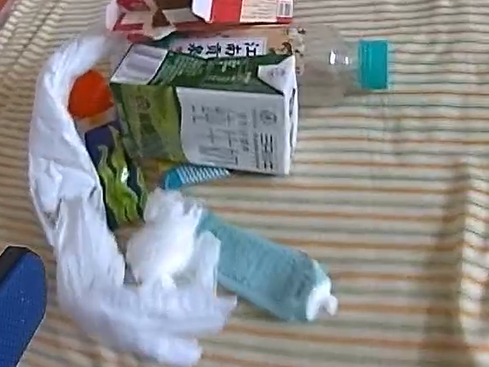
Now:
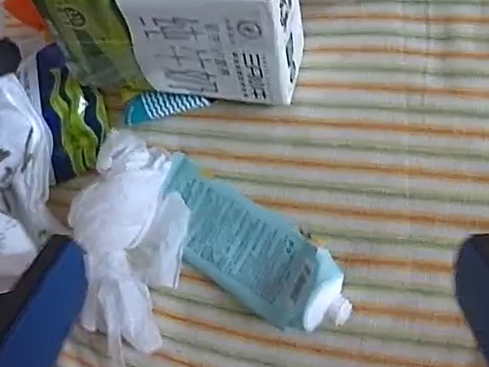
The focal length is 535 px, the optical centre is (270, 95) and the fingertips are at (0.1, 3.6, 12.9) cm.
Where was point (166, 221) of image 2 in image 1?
[202, 252]
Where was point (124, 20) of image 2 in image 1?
[180, 107]
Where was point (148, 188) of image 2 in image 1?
[187, 229]
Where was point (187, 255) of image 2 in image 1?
[218, 276]
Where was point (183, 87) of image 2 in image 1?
[211, 160]
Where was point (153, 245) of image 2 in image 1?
[193, 270]
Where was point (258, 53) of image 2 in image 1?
[272, 134]
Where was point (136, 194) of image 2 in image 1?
[180, 233]
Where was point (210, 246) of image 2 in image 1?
[234, 270]
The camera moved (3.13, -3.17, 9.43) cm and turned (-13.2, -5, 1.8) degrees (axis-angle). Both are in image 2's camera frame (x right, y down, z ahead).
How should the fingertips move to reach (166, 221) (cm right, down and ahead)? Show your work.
Match in image 1: (202, 252)
Lens distortion: small
Without the rotation = (202, 252) rotated by (13.2, 5, -1.8) degrees = (254, 125)
Parallax in y = 125 − 221 = -96 px
Pixels from centre = 125 − 95 = 30 px
Depth = (focal length × move down − pixels from centre × move ahead) / parallax = (535 × (-3.17) − 30 × 9.43) / (-96) = (-1695.95 − 282.9) / (-96) = -1978.85 / (-96) = 20.6 cm
Right of the camera ≈ -4.2 cm
Down from the camera ≈ 5.0 cm
From the fingertips = (right, down, depth) − fingertips = (-4.2, 5.0, 20.6) − (0.1, 3.6, 12.9) = (-4.3, 1.4, 7.7) cm
Is that point where the fingertips would close? no
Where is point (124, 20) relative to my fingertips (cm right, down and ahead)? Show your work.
Match in image 1: (180, 107)
Lens distortion: small
Without the rotation = (180, 107) rotated by (13.2, 5, -1.8) degrees = (225, -15)
Parallax in x = 225 − 124 = 101 px
Pixels from centre = 225 − 270 = -45 px
Depth = (focal length × move right − pixels from centre × move ahead) / parallax = (535 × 3.13 − (-45) × 9.43) / 101 = (1674.55 − (-424.35)) / 101 = 2098.9 / 101 = 20.8 cm
Right of the camera ≈ -5.8 cm
Down from the camera ≈ -3.0 cm
From the fingertips = (right, down, depth) − fingertips = (-5.8, -3.0, 20.8) − (0.1, 3.6, 12.9) = (-5.9, -6.6, 7.9) cm
Is that point where the fingertips would close? no
